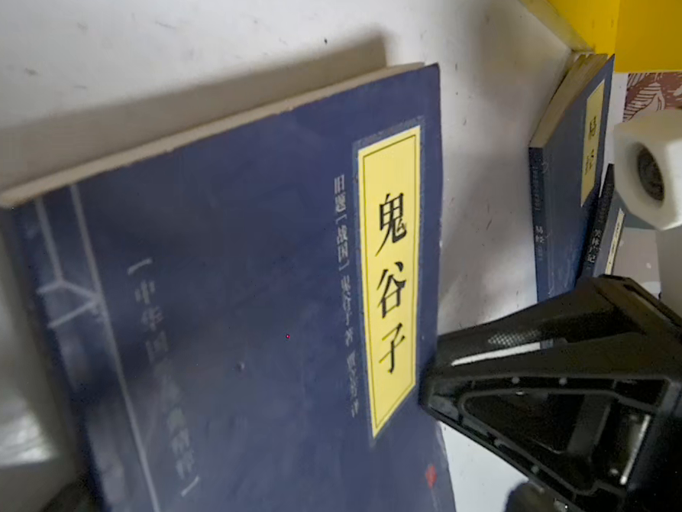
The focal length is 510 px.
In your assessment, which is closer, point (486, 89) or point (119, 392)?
point (119, 392)

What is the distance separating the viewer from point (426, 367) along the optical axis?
0.661ft

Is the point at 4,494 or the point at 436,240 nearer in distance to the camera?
the point at 4,494

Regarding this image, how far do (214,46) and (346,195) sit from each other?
1.95 inches

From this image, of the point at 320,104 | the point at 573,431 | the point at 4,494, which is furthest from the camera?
the point at 573,431

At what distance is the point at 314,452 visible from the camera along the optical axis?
0.482 feet

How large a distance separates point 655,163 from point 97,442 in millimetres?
185

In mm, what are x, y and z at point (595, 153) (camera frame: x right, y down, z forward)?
(201, -78, 430)

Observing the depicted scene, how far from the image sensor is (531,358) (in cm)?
19.6

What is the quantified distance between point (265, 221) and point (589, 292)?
0.168 m

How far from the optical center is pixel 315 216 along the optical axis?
0.127m

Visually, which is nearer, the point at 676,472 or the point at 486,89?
the point at 676,472

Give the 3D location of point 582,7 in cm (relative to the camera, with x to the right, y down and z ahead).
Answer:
(15.9, -15.6, 35.0)

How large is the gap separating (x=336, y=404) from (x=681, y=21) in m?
0.479

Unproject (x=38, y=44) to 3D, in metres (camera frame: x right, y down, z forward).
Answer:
(-0.047, -0.031, 0.074)

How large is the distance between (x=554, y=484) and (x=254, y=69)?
178mm

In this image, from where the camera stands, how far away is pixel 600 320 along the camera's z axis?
0.216 metres

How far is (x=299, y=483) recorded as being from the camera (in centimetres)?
14.3

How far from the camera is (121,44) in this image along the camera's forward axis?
86mm

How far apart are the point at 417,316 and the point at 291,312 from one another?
0.232 ft

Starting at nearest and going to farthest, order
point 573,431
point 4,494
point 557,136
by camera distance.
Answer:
point 4,494, point 573,431, point 557,136

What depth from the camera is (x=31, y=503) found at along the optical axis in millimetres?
89

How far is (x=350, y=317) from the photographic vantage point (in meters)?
0.150
